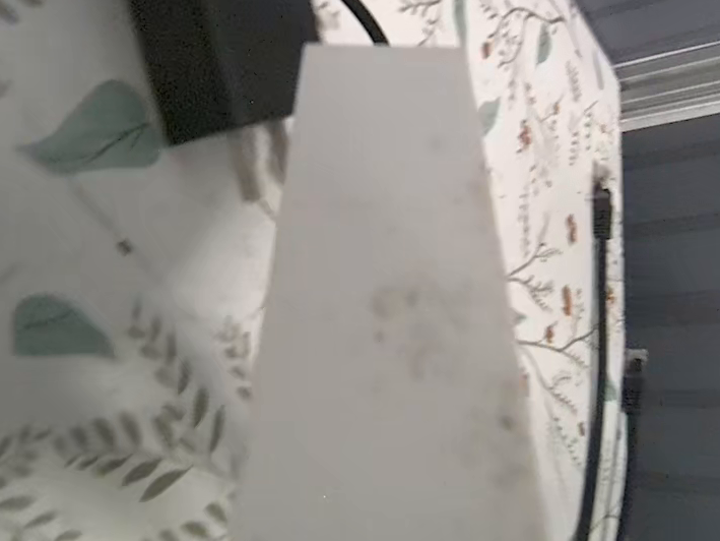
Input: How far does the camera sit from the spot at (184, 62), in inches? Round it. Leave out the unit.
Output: 6
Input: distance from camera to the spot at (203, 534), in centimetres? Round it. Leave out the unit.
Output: 16
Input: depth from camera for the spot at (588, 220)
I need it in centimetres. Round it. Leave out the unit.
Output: 41
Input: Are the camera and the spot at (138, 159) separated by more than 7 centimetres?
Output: Yes.
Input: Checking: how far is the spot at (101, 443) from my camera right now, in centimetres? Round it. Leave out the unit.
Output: 14
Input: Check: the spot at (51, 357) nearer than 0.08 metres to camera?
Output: No.
